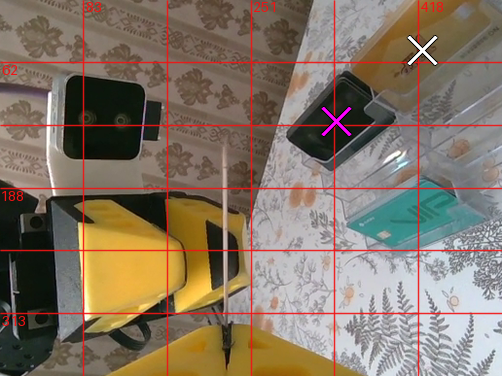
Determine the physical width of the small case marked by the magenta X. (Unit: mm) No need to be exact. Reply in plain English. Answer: The small case marked by the magenta X measures 58 mm across.
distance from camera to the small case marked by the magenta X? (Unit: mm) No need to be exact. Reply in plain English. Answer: The small case marked by the magenta X is at a depth of 323 mm.
